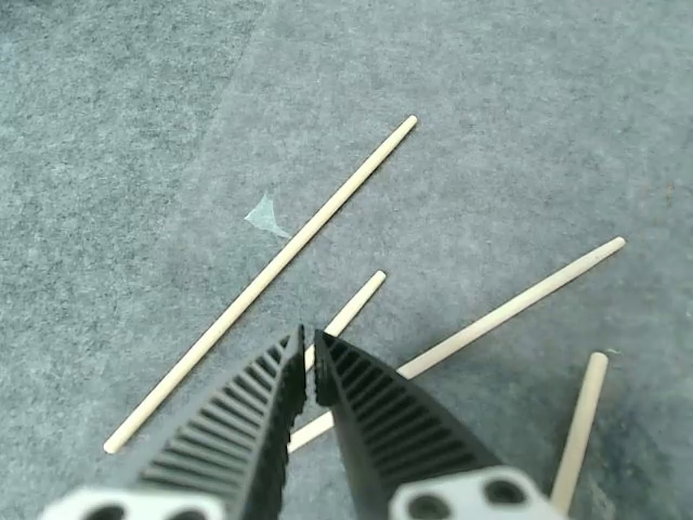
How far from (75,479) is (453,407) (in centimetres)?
14.4

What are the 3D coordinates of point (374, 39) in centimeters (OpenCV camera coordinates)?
(1.5, -11.3, 25.1)

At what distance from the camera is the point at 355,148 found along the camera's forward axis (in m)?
0.23

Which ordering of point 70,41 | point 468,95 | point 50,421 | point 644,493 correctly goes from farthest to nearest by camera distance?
point 70,41 → point 468,95 → point 50,421 → point 644,493

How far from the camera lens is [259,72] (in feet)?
0.82

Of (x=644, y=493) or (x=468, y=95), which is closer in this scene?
(x=644, y=493)

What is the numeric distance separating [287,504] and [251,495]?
0.11m

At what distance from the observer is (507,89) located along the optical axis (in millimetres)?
232

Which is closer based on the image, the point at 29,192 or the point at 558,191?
the point at 558,191

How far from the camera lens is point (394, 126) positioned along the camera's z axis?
23.0cm

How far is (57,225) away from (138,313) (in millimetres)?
62

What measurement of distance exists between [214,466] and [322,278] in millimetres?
124

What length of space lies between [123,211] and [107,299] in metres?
0.04

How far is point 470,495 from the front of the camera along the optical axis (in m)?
0.07

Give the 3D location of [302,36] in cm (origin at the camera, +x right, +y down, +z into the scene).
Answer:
(-2.2, -11.7, 25.6)

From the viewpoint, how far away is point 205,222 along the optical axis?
0.722 feet

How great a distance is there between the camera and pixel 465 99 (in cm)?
23.3

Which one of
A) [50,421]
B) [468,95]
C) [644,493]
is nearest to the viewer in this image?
[644,493]

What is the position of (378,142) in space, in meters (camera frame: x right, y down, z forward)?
(0.016, -0.055, 0.228)

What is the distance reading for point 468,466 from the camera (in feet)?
0.27

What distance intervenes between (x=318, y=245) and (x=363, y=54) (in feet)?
0.35

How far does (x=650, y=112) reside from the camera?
0.22 meters

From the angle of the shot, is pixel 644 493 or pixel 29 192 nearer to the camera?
pixel 644 493
